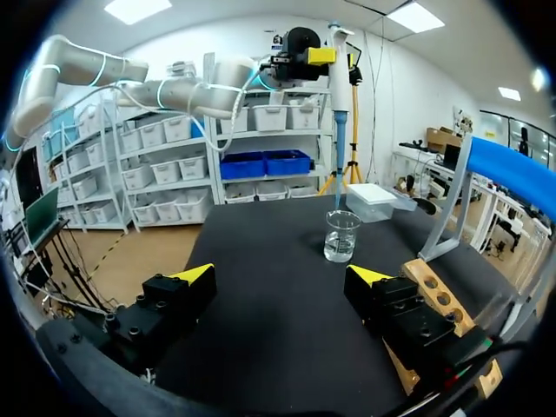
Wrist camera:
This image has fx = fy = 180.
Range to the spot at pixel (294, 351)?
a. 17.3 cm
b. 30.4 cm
a
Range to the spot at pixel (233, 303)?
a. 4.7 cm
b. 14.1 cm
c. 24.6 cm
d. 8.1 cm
c
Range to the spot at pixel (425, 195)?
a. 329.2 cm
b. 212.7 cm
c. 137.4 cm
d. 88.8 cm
b
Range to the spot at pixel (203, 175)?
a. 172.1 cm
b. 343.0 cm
a
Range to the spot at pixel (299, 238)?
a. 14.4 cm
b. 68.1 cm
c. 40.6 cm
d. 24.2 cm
c
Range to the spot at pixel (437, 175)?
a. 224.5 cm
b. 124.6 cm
a
